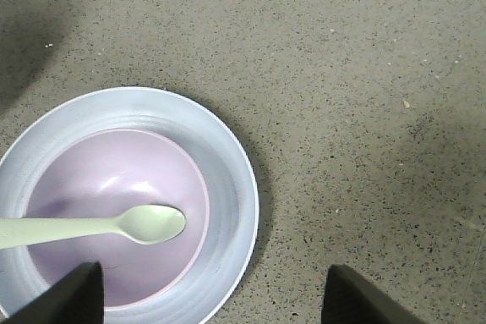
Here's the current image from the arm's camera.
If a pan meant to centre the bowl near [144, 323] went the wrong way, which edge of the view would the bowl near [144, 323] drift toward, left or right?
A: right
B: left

B

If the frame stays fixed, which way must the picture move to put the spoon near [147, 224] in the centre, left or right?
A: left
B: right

B

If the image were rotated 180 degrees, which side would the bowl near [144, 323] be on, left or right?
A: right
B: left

A

